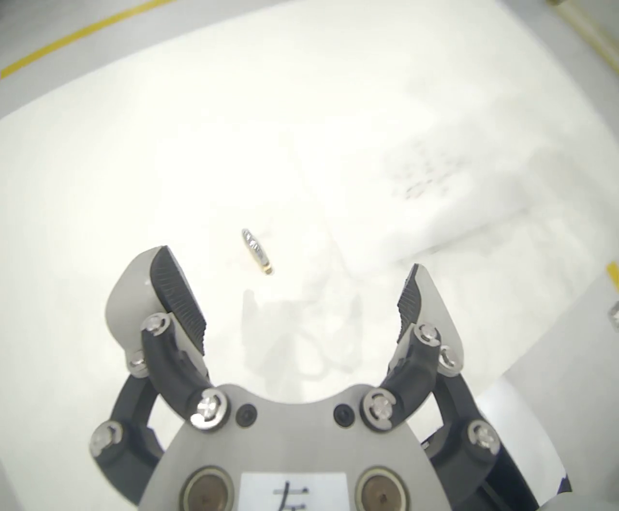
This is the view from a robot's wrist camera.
Relative to the camera, the point at (292,208) sits at a depth of 27 centimetres.
From the lens, the padlock located at (256,252) is about 23 centimetres away.
Checking the point at (455,81) against the point at (170,111), the farther from the camera turns out to be the point at (455,81).
The z-distance from the camera to the point at (456,262) is 27 centimetres.
The distance from the camera to the point at (77,31) is 29 centimetres.
